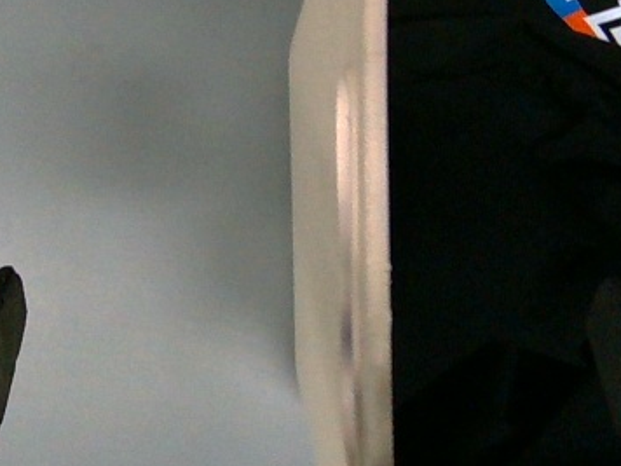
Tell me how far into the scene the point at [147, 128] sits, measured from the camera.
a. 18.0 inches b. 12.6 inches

b.

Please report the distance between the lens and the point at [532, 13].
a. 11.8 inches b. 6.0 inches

a.

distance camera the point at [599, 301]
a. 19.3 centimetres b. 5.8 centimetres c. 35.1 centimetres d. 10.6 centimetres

d.

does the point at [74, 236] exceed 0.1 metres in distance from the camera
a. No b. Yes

b.

